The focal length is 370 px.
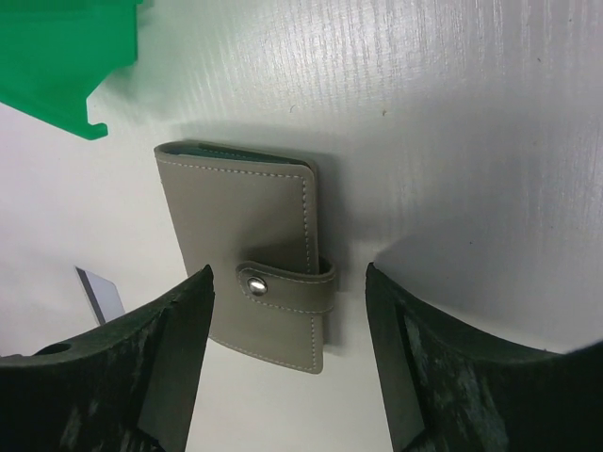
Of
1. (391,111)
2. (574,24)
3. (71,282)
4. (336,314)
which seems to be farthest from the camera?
(71,282)

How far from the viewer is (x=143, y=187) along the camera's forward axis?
0.202 meters

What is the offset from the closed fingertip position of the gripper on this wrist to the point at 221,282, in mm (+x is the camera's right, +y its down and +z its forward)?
(-32, 6, 24)

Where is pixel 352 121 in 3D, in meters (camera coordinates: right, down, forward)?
(0.016, -0.036, 0.125)

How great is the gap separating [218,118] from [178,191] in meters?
0.035

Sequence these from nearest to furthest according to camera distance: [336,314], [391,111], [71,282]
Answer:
[391,111] → [336,314] → [71,282]

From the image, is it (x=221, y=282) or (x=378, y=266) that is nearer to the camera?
(x=378, y=266)

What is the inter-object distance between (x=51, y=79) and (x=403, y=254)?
0.461ft

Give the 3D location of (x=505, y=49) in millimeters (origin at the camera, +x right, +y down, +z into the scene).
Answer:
(52, -46, 95)

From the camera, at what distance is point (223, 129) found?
0.507 feet

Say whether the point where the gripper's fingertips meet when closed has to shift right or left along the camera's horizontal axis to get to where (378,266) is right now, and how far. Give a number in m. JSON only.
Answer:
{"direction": "right", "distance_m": 0.035}

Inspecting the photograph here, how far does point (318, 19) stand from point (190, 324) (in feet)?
0.340

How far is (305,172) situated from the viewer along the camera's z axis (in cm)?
12.7

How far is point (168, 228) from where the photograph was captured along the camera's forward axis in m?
0.208

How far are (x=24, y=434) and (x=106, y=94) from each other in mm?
171

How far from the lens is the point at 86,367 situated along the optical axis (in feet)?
0.201

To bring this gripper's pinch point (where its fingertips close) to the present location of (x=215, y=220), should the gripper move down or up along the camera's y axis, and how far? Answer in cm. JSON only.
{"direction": "up", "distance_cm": 2.3}

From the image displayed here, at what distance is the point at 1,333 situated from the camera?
1.847 ft

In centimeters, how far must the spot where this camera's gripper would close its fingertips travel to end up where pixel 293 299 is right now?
1.0

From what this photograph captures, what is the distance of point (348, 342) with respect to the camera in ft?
0.577

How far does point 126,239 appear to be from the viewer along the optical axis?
0.776ft

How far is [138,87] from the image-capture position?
168mm

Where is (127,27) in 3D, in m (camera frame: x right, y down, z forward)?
(-0.070, -0.080, 0.145)

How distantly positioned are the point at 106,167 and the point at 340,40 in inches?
6.26

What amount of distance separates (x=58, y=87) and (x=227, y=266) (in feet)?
0.306

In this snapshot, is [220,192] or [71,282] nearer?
[220,192]
